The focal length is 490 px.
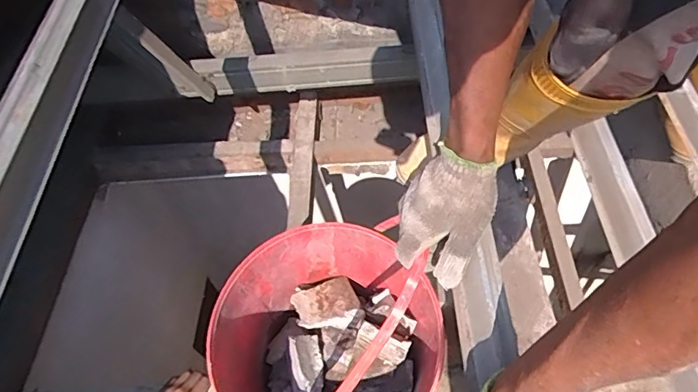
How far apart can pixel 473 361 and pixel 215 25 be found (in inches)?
45.48

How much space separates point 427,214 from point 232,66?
0.769 meters

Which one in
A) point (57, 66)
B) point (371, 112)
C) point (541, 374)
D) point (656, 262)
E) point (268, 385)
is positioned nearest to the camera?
point (656, 262)

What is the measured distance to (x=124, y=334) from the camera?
5.271 ft

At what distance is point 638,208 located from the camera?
574mm

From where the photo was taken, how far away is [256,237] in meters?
1.965

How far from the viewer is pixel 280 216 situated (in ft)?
6.670

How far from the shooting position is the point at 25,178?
0.452 m

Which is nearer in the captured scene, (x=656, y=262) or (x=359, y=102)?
(x=656, y=262)

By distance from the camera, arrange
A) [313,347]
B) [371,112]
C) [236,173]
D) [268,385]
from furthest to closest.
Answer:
[371,112] → [236,173] → [268,385] → [313,347]

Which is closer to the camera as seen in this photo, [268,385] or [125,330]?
[268,385]

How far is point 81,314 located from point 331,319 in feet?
3.109

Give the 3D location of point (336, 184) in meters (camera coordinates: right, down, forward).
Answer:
(-0.043, -0.046, 1.872)

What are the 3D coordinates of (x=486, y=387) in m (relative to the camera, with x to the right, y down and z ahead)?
(0.113, 0.155, 0.398)

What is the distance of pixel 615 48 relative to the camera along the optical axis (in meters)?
0.366

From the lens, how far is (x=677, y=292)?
0.760ft

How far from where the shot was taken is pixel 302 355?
0.768 meters

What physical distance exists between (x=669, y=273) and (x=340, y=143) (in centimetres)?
116.0

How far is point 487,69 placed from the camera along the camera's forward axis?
1.435 ft

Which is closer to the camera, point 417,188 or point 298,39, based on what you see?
point 417,188

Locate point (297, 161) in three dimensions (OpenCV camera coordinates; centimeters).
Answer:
(-12.7, -8.9, 125.9)

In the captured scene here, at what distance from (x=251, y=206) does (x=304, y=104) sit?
2.085 feet

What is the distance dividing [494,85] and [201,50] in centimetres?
118.3
